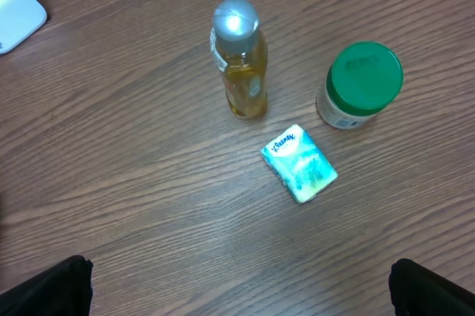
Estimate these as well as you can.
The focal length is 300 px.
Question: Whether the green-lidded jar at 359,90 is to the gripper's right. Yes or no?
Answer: Yes.

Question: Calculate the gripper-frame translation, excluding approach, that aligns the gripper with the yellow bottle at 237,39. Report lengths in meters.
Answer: left 0.008 / up 0.064

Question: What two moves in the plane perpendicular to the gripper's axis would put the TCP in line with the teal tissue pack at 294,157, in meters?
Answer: right 0.048 / down 0.056

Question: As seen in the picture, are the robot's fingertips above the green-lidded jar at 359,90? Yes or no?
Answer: No.

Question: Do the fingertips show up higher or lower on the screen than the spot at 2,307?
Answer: Higher.

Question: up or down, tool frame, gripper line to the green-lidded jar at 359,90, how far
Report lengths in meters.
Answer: up 0.020

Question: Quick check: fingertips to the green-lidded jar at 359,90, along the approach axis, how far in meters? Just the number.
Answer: 0.202

